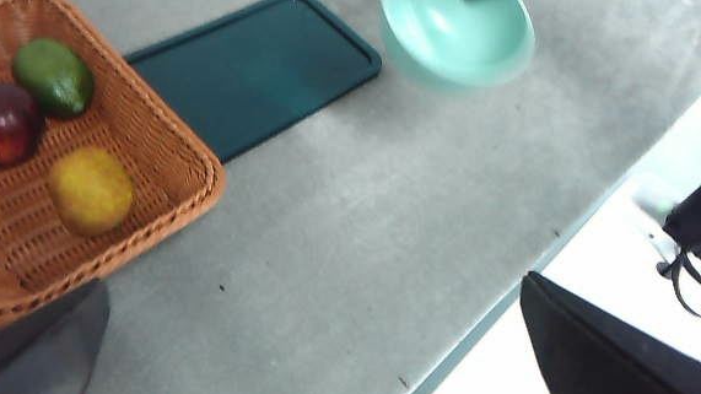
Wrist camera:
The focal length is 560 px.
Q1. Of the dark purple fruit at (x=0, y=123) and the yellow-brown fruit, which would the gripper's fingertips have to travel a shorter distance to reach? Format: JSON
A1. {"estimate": "yellow-brown fruit"}

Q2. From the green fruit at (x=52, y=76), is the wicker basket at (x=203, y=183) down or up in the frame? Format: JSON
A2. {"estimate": "down"}

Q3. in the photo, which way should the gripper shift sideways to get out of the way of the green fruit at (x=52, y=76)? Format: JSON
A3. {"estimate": "right"}

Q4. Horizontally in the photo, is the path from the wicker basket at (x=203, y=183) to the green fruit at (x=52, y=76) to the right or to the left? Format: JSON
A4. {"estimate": "left"}

